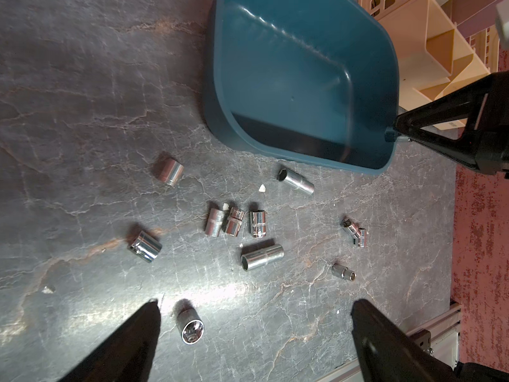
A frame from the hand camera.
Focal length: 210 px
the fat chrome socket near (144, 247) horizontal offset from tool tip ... left 0.086 meters
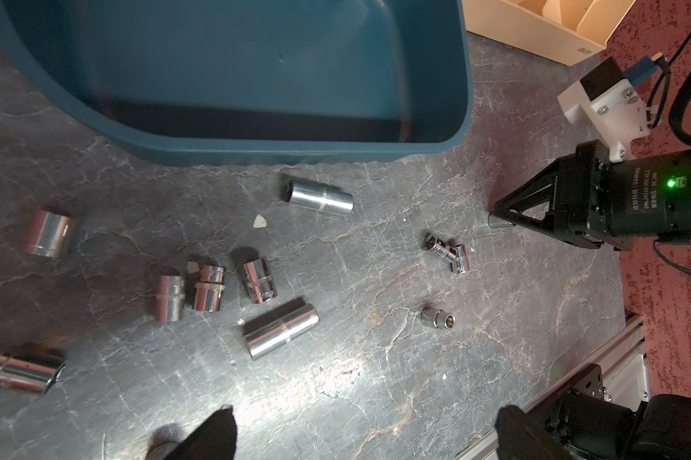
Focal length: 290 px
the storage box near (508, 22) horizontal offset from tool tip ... right 0.153 meters
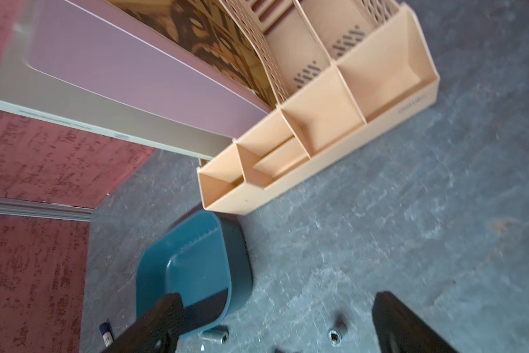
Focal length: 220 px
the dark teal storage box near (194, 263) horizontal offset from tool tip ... left 0.161 meters
